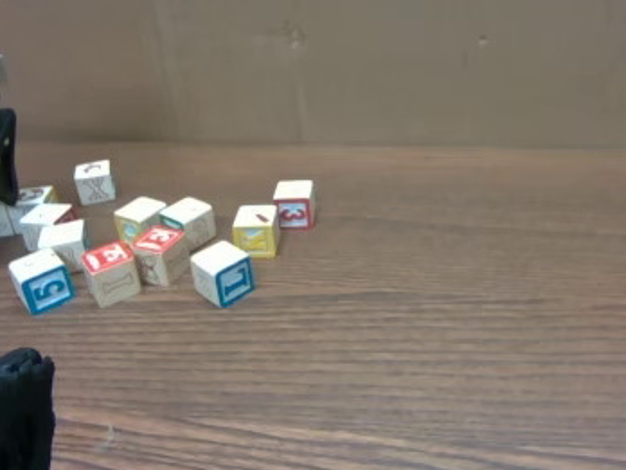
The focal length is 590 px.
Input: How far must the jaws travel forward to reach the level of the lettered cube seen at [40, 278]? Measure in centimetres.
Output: 26.1 centimetres.
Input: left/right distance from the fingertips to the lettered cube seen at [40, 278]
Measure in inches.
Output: Left 8.8 inches.
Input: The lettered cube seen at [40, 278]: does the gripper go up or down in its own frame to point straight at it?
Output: Down.
